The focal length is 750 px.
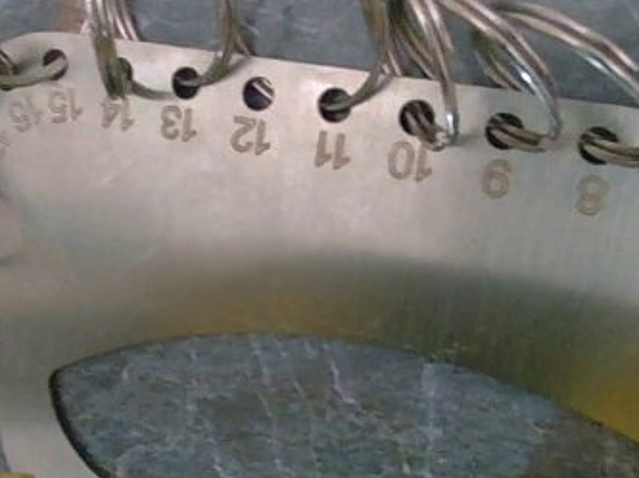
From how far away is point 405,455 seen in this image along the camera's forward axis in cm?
9.7

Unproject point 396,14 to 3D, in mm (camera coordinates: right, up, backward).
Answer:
(9, 27, -90)

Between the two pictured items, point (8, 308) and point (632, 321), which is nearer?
point (632, 321)

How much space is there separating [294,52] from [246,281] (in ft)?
0.100

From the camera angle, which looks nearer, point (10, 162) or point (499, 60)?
point (499, 60)

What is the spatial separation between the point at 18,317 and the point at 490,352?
0.069 meters

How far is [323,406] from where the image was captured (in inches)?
3.91

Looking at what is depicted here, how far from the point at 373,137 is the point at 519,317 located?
0.091 ft

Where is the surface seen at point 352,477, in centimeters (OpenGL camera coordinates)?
(0.4, -3.1, -9.9)

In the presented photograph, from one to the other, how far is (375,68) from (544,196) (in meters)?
0.025

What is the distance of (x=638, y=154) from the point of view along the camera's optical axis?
8.4 centimetres

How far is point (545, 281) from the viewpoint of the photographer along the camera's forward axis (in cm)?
8.9

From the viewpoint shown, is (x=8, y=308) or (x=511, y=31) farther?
(x=8, y=308)

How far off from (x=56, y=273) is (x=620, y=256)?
0.076 meters

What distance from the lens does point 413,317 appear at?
9.4 cm

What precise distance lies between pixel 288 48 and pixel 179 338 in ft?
0.139

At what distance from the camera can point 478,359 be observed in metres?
0.092

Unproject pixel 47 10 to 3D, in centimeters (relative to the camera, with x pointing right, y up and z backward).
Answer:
(-3.9, 3.3, -10.4)

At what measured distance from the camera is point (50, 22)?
104mm

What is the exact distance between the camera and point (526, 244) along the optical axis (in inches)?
3.52

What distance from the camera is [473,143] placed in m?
0.090
